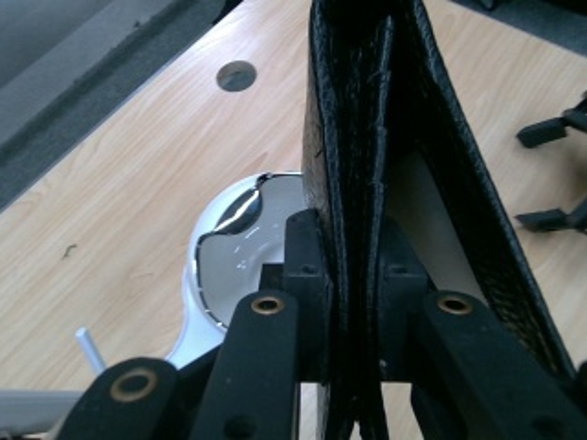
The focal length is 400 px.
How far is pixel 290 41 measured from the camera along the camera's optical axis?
0.49 m

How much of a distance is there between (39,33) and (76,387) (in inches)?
60.08

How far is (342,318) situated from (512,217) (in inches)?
14.04

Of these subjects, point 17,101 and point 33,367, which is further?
point 17,101

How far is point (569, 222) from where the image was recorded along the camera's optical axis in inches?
12.87

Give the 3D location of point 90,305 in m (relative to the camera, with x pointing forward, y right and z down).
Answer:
(0.380, -0.193, 0.081)

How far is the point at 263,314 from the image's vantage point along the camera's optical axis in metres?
0.07

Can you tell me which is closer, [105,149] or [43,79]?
[105,149]

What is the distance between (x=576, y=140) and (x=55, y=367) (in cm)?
55.0

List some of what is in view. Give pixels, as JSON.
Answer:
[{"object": "scale", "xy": [244, 235]}, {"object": "wallet", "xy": [358, 165]}]

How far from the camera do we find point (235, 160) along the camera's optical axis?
0.43 metres

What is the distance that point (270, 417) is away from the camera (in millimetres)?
51

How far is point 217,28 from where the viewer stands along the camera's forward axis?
1.696 ft

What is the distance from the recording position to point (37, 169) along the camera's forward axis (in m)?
1.19

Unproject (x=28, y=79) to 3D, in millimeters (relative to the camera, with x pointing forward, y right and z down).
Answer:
(1339, -892, -473)

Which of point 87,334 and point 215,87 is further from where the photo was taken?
point 215,87

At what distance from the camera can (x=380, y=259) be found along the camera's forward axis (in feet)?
0.27

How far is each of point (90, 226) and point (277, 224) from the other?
8.10 inches
